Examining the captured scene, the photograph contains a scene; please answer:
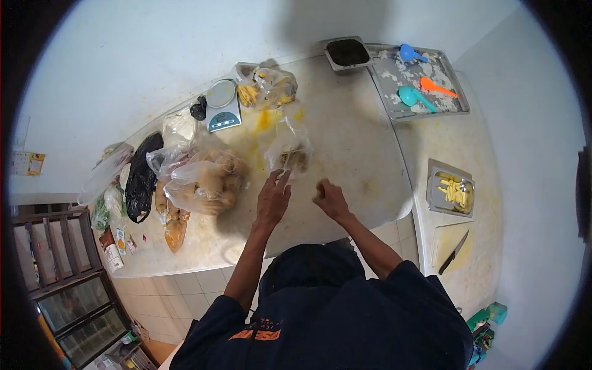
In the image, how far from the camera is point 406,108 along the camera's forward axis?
0.670m

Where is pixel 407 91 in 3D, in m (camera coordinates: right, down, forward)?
(0.473, -0.445, 0.649)

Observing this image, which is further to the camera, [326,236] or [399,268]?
[326,236]

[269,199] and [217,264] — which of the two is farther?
[217,264]

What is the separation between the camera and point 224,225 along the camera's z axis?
0.699 metres

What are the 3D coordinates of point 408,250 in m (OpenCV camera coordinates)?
(0.954, 0.505, 1.422)

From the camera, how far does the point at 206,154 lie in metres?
0.622

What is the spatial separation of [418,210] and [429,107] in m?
0.452

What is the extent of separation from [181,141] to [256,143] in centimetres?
33.7

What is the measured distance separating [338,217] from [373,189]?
22.8cm

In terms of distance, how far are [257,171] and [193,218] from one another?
33.8cm

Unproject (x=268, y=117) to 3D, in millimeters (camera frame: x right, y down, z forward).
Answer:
(-122, -291, 691)

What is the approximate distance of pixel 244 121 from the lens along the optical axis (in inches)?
27.36

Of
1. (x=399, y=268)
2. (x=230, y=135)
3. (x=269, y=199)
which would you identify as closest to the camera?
(x=399, y=268)

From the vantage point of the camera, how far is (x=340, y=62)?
62.4cm

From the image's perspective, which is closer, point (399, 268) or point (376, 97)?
point (399, 268)

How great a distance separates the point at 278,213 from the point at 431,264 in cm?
73.4

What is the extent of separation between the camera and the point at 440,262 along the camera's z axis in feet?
2.176

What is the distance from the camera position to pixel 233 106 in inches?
26.18

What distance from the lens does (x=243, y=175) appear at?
674mm

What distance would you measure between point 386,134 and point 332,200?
1.221ft

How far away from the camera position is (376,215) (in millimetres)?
675

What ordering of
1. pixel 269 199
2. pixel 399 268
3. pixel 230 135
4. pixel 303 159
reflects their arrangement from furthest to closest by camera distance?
pixel 230 135
pixel 303 159
pixel 269 199
pixel 399 268
